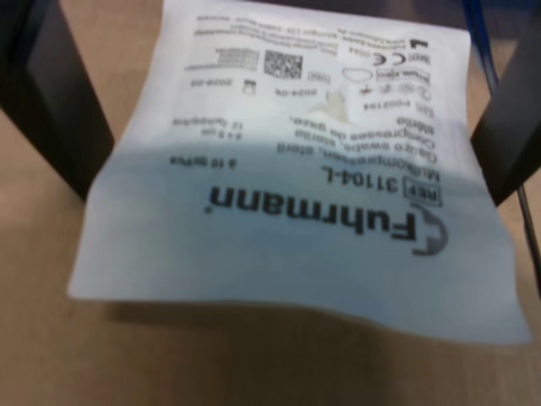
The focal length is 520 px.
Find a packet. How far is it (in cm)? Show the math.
Pixel: (292, 165)
Endpoints: (118, 145), (485, 186)
Apparent span = √((485 - 118)² + (186 - 145)²) = 369 px
Physical span ≈ 7.1 cm
Distance = focal length × physical span / apparent span = 520 × 7.1 / 369 = 10.0 cm
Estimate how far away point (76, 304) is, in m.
0.10
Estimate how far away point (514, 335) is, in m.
0.09
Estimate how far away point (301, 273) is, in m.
0.09
